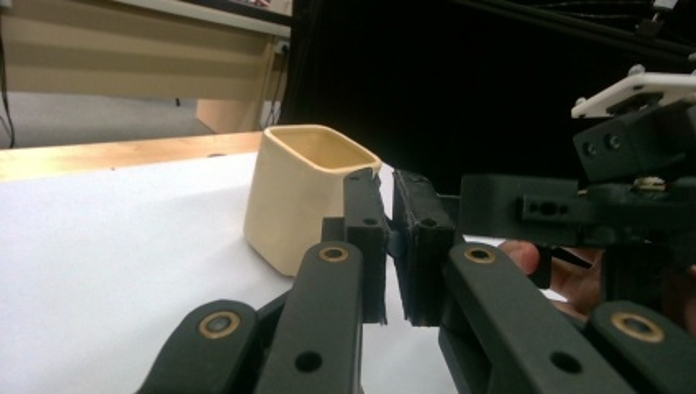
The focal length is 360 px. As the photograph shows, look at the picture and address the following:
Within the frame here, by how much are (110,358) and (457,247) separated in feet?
0.738

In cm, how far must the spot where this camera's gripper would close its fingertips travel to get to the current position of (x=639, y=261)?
13.0

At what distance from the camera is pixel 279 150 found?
27.2 cm

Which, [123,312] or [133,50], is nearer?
[123,312]

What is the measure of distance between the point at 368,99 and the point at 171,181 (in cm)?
95.8

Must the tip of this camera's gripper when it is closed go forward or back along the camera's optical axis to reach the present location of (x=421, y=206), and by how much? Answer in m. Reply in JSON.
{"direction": "back", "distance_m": 0.018}

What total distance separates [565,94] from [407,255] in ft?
2.995

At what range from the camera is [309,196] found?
0.873 feet

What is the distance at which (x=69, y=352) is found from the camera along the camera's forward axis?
0.204 metres

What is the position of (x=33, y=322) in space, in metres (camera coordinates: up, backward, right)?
(-0.075, -0.213, -0.189)

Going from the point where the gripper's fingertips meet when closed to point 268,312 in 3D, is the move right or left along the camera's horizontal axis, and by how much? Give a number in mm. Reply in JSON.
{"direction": "left", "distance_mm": 26}

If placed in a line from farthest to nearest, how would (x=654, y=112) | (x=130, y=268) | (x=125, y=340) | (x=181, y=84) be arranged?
(x=181, y=84), (x=130, y=268), (x=125, y=340), (x=654, y=112)

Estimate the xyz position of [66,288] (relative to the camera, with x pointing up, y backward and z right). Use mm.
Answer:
(-61, -238, -190)

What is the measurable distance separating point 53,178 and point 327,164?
0.256m

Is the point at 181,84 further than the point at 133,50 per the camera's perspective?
Yes

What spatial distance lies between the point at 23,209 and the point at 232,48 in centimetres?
156.3

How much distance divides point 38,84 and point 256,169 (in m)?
1.409

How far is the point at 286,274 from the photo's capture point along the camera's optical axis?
306mm

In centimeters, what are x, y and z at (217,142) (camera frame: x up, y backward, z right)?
(8.6, -55.1, -20.2)

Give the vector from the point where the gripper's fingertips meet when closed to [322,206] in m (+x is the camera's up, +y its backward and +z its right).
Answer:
(-0.005, -0.158, -0.029)

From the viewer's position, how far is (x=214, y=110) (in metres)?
2.217

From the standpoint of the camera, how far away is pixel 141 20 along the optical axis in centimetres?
134.5

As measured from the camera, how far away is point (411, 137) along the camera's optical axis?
112.9 cm

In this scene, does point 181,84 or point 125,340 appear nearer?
point 125,340

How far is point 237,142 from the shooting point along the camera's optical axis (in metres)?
0.572

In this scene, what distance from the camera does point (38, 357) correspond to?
0.649 ft

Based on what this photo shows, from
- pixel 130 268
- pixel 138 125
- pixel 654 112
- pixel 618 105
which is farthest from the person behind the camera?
pixel 138 125
